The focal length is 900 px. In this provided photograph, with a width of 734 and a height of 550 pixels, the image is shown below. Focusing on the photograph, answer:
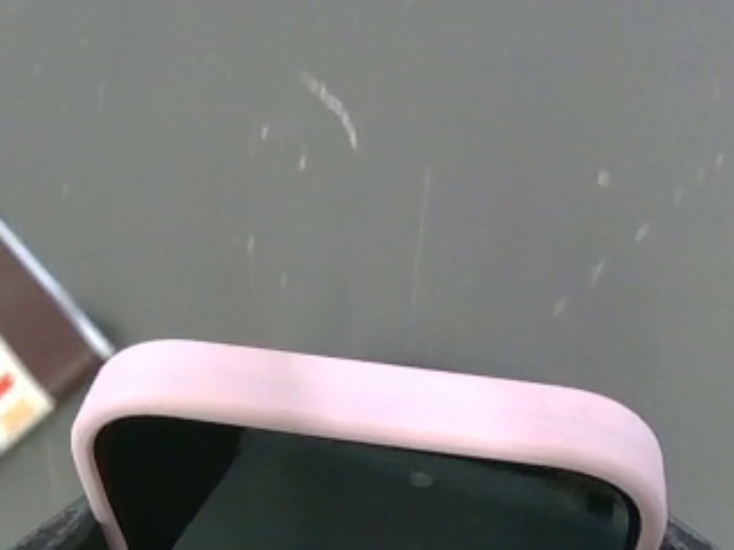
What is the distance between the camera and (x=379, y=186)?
0.392m

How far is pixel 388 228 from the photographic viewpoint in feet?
1.270

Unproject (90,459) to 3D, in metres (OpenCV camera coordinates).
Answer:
(-0.035, 0.024, 0.114)

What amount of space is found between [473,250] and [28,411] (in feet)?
0.625

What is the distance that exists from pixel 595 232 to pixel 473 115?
0.074 metres

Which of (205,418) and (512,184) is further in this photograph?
(512,184)

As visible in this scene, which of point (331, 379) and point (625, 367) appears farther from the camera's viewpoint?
point (625, 367)

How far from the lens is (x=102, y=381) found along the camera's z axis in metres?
0.112

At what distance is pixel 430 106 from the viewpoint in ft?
1.324

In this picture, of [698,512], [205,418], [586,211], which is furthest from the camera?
[586,211]

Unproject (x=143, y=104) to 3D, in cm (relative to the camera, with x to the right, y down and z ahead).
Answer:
(-9.6, -7.2, 40.0)

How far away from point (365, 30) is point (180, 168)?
103 millimetres

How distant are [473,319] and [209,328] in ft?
0.358

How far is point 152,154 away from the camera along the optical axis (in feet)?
1.292

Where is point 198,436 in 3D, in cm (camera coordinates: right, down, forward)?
(-2.1, 2.0, 11.0)

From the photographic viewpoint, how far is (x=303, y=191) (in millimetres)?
391

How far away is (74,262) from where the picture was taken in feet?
1.245

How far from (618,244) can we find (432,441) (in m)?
0.303

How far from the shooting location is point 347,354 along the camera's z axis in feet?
1.217

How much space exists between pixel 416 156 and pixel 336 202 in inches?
1.60

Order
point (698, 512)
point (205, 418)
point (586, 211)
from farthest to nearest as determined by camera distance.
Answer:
1. point (586, 211)
2. point (698, 512)
3. point (205, 418)

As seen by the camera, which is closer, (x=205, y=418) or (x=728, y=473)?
(x=205, y=418)

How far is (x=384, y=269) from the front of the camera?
1.252 ft
